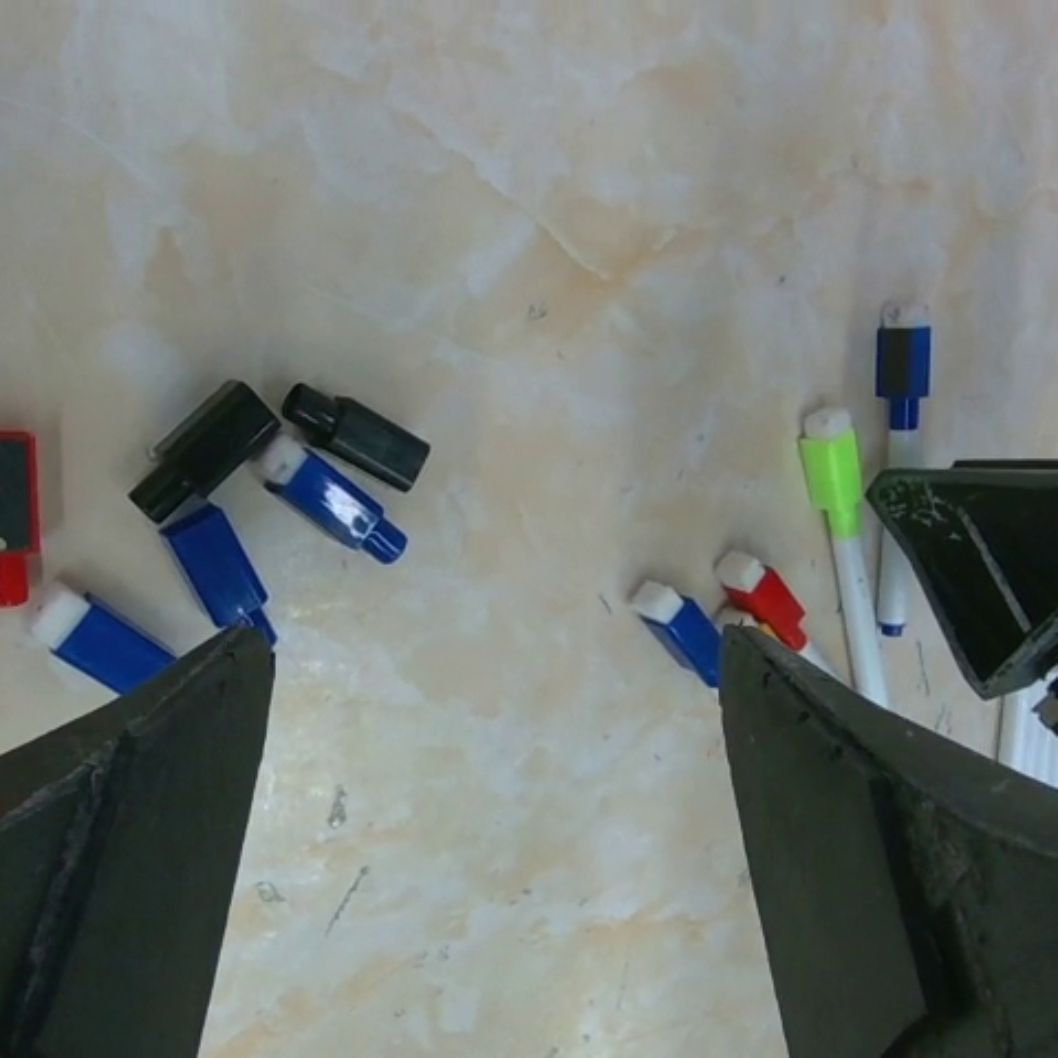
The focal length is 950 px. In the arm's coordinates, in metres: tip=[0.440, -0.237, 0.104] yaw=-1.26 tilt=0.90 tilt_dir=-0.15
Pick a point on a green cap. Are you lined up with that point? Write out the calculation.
Green cap: pixel (829, 446)
Going straight down, the gripper lands at: (313, 580)
Offset right in the image ~ 0.160 m
Offset up in the image ~ 0.033 m
Image right, in the arm's axes = (cos(yaw), sin(yaw)) = (cos(-1.26), sin(-1.26)) = (0.306, -0.952)
Image up, in the arm's axes = (-sin(yaw), cos(yaw)) = (0.952, 0.306)
Move = offset right * image right + offset up * image up = 0.160 * (0.306, -0.952) + 0.033 * (0.952, 0.306) = (0.080, -0.142) m
Goal = tip + move = (0.440, -0.237) + (0.080, -0.142) = (0.520, -0.379) m
Length of the move = sqrt(0.080**2 + (-0.142)**2) = 0.163 m
Lined up (within 0.02 m)? 0.163 >= 0.02, so no
